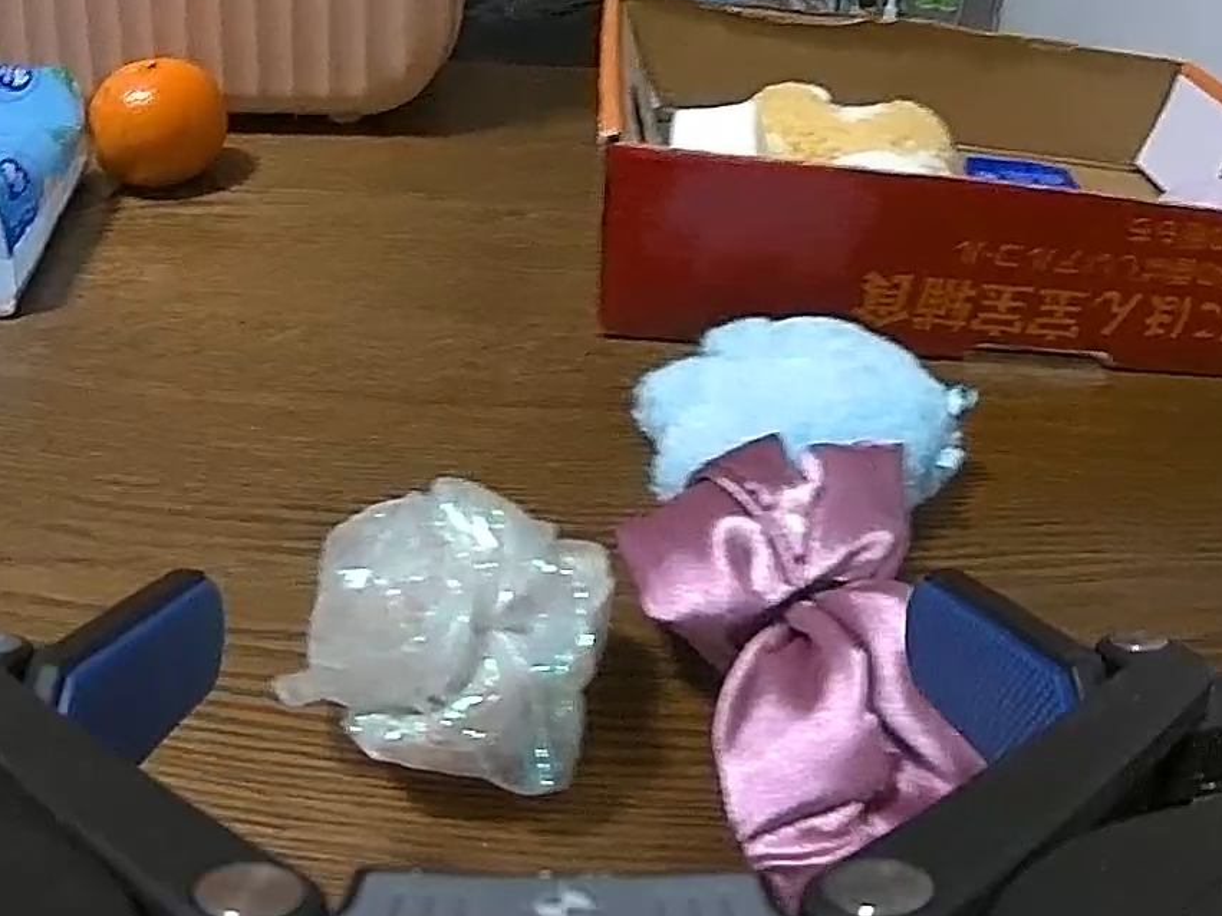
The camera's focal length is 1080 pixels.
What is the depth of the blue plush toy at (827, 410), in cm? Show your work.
Physical size ≈ 9.3 cm
Opposite edges: (632, 406), (964, 414)
Size in pixels = √((964 − 632)² + (414 − 406)²) = 332 px
Depth = focal length × physical size / size in pixels = 1080 × 9.3 / 332 = 30.3 cm
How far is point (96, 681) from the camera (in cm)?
10.2
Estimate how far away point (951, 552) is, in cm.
27.9
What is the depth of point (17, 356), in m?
0.335
